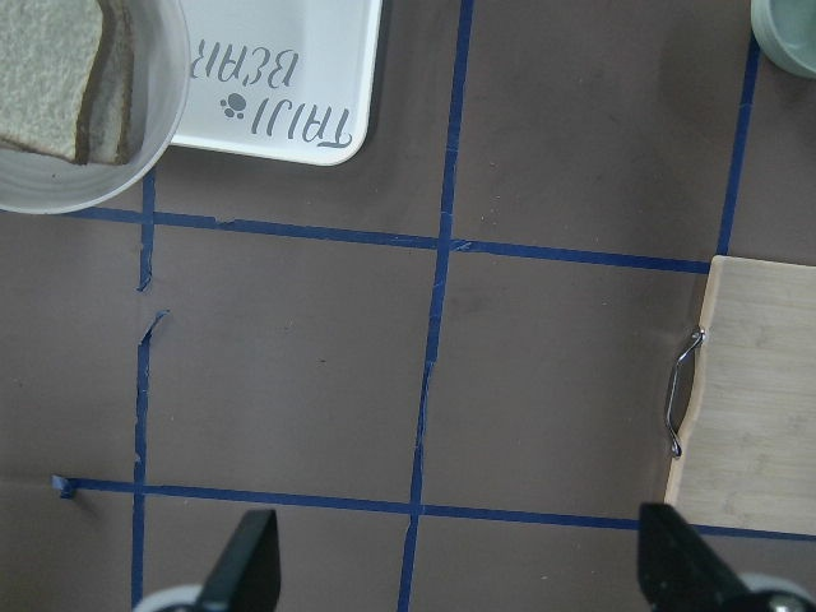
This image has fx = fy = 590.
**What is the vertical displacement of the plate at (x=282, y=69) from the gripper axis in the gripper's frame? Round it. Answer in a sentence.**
In the gripper's frame, the plate at (x=282, y=69) sits relative to its pointing line, up or down, at 22 cm up.

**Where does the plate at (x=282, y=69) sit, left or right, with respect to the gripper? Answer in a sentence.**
Relative to the end effector, the plate at (x=282, y=69) falls on the left.

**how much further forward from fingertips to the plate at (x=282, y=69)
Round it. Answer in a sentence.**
The plate at (x=282, y=69) lies ahead of the gripper tips, along the gripper axis, by 33 cm.

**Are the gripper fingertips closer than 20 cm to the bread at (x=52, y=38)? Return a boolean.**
false

